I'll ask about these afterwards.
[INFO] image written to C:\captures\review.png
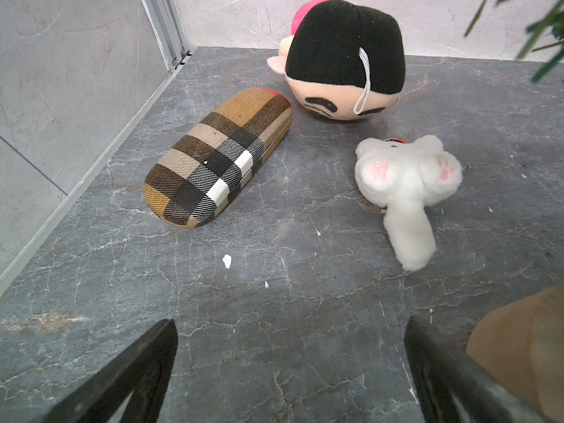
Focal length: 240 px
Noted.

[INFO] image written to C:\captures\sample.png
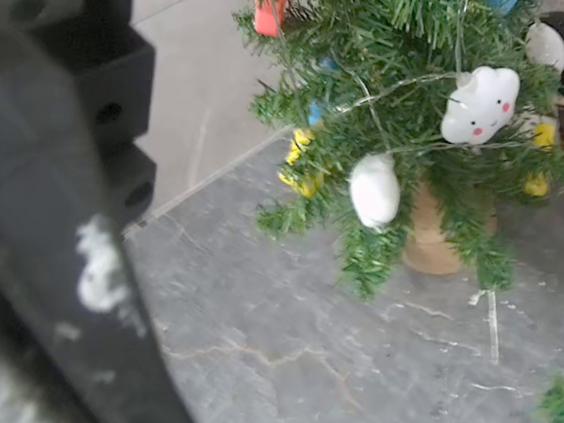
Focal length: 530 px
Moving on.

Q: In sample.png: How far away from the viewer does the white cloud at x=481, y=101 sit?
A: The depth is 28.5 centimeters.
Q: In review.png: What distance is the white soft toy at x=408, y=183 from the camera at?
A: Estimated at 16.3 centimeters.
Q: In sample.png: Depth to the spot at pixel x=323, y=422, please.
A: About 46.0 centimeters from the camera.
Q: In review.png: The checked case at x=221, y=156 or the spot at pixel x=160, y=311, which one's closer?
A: Going with the spot at pixel x=160, y=311.
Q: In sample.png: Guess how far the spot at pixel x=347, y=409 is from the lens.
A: That's 45.8 centimeters.
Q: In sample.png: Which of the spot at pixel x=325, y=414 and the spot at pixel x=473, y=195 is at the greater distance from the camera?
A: That's the spot at pixel x=325, y=414.
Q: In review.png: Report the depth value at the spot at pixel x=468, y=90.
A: Close to 27.9 centimeters.
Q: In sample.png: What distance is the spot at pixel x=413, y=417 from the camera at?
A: It's roughly 42.8 centimeters from the lens.
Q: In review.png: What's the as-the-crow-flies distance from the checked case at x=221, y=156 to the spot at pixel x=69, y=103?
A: ~22.4 centimeters
